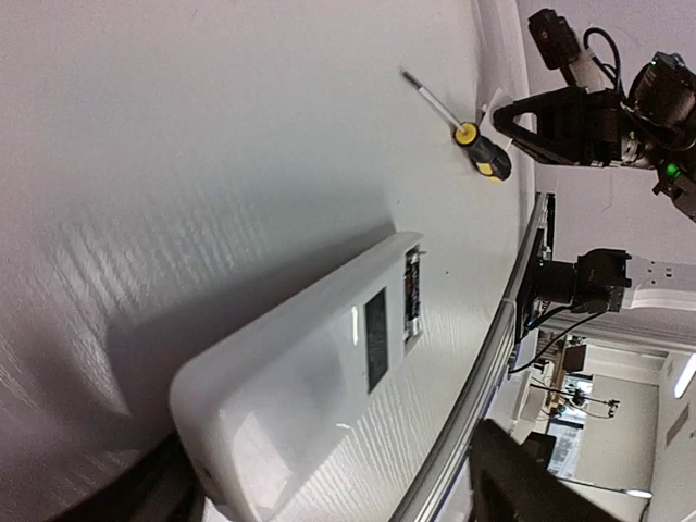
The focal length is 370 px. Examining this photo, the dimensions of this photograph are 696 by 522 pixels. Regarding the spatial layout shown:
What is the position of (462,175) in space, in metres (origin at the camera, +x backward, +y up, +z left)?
(-0.244, 0.055, -0.087)

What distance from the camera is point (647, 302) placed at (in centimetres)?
37.3

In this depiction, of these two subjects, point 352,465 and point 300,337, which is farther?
point 352,465

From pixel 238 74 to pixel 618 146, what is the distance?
28.6 centimetres

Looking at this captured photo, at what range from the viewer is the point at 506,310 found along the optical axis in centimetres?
41.7

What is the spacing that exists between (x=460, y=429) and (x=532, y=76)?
509 mm

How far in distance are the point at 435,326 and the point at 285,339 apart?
0.166m

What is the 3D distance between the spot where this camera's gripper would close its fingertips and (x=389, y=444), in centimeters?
13.3

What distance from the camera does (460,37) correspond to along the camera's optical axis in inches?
8.87

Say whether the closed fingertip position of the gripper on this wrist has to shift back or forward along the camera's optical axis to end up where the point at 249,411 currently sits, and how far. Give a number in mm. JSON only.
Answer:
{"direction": "back", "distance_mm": 19}

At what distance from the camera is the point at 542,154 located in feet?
0.906

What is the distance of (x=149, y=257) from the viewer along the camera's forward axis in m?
0.080

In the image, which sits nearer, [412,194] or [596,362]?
[412,194]

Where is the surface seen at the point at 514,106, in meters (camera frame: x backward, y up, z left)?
(-0.255, 0.117, -0.140)

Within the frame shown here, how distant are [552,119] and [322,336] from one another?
284 millimetres

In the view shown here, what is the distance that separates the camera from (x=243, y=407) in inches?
2.84

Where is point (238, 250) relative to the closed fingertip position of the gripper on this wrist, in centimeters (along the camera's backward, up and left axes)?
(-0.9, 5.4, 2.7)

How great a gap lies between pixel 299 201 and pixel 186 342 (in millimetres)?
57

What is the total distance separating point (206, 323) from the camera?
95 mm

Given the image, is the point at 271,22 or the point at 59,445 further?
the point at 271,22

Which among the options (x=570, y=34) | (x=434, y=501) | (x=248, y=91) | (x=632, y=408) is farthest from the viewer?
(x=632, y=408)

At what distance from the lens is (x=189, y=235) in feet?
0.291

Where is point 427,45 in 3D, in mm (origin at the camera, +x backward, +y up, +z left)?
(-184, 119, -51)

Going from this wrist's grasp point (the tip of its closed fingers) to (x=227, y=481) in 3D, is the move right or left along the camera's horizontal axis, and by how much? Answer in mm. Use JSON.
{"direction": "left", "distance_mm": 24}

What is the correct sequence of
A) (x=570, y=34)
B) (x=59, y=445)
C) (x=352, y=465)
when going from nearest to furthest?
1. (x=59, y=445)
2. (x=352, y=465)
3. (x=570, y=34)

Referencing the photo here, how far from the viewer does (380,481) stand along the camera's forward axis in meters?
0.203

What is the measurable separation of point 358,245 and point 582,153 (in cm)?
22.7
